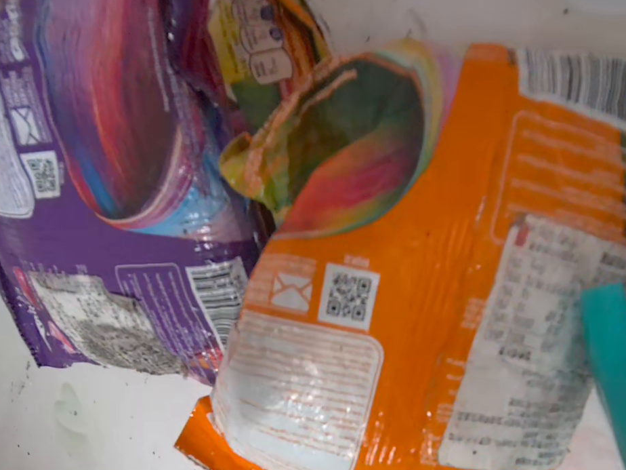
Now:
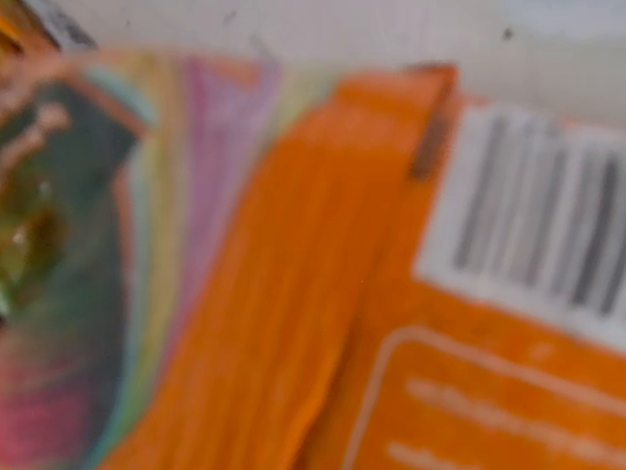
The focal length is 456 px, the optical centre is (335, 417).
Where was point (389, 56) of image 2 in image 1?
[496, 23]
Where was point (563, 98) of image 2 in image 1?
[593, 48]
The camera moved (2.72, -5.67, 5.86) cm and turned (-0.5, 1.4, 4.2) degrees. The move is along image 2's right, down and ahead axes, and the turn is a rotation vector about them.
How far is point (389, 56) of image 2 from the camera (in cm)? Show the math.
Match in image 1: (496, 23)
Lens distortion: small, but non-square pixels can throw off triangulation
Depth ~ 7.6 cm
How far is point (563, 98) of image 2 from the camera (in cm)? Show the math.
Match in image 1: (593, 48)
Lens distortion: small, but non-square pixels can throw off triangulation
Depth ~ 6.7 cm
